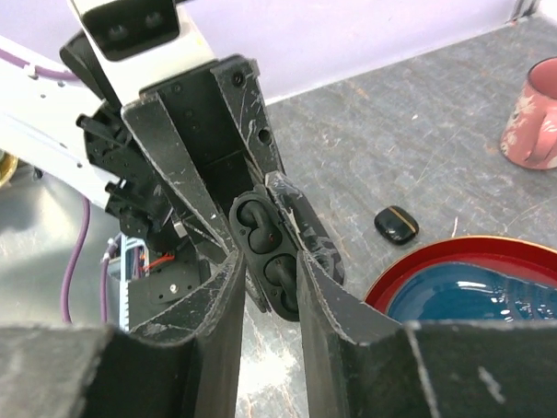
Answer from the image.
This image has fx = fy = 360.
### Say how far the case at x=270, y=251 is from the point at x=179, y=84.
3.9 inches

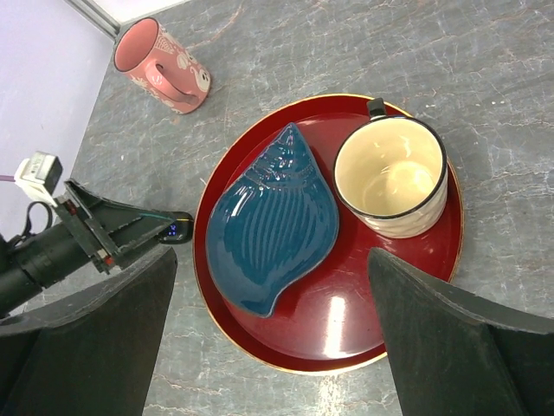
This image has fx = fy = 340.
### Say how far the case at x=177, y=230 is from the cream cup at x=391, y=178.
10.9 inches

